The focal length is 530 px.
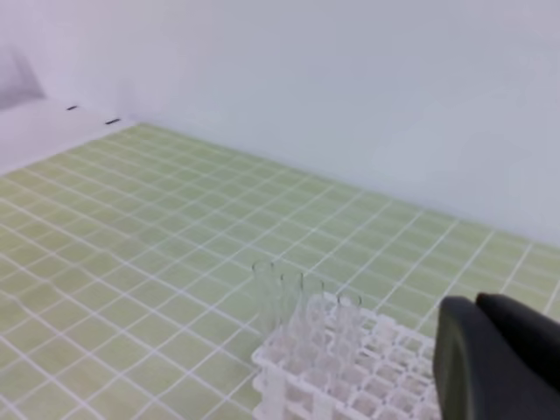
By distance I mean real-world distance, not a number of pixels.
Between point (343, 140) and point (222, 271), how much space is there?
0.985 ft

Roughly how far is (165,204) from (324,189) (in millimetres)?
235

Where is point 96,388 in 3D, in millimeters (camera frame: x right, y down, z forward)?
(-153, 144, 473)

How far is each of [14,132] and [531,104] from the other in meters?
0.927

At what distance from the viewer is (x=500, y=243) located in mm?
665

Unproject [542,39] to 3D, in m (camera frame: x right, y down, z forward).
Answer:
(0.294, -0.200, 0.579)

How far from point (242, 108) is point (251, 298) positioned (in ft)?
1.383

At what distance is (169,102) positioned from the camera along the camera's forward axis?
3.297 ft

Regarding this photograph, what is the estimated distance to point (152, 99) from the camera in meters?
1.031

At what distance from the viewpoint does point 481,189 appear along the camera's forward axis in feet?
2.280

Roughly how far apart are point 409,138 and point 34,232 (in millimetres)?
517

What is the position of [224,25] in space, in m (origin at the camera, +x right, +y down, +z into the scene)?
(-0.073, -0.315, 0.845)

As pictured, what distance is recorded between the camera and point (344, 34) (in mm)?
723

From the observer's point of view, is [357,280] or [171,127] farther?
[171,127]

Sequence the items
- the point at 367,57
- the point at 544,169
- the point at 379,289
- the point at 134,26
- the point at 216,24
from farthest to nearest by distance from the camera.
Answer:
the point at 134,26 → the point at 216,24 → the point at 367,57 → the point at 544,169 → the point at 379,289

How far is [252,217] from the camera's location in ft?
2.399

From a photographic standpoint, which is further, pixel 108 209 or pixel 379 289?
pixel 108 209

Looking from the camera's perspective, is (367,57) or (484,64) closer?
(484,64)

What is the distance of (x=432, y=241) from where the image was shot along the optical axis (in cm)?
67.1

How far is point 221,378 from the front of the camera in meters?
0.481

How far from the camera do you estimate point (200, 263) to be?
0.638 meters

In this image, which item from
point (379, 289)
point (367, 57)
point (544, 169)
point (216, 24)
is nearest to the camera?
point (379, 289)

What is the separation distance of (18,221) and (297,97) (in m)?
0.438
